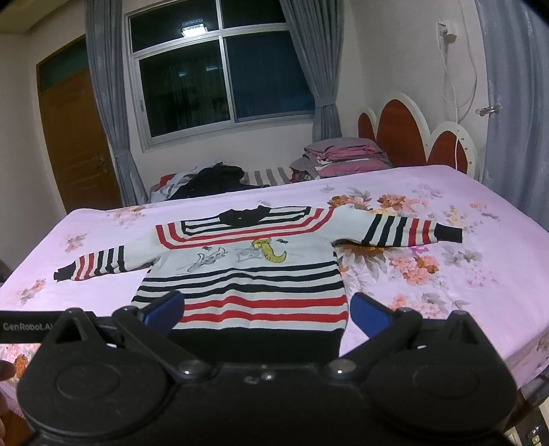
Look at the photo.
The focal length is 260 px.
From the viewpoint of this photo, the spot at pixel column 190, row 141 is 84.1 in away.
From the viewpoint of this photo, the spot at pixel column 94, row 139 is 77.5 in away.
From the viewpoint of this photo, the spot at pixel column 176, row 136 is 84.4 in away.
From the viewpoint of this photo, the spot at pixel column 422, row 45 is 39.9 in away.
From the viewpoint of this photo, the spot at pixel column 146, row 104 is 78.1 in away.
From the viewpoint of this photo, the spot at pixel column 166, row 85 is 76.1 in away.
